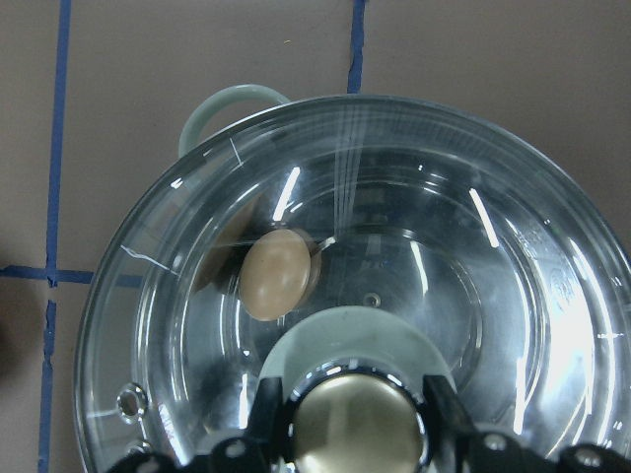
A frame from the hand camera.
Where is the tan egg @ column 277, row 265 left-right relative to the gripper fingers, and how far? Left: 3.6 centimeters.
Tell me whether the jaws would still fall short of the tan egg @ column 277, row 265 once pushed 8 centimeters along their axis. (Y/N) Y.
How much should the hand move up or down, in its own frame, to line up with the tan egg @ column 277, row 265? Up: 2.7 centimeters.
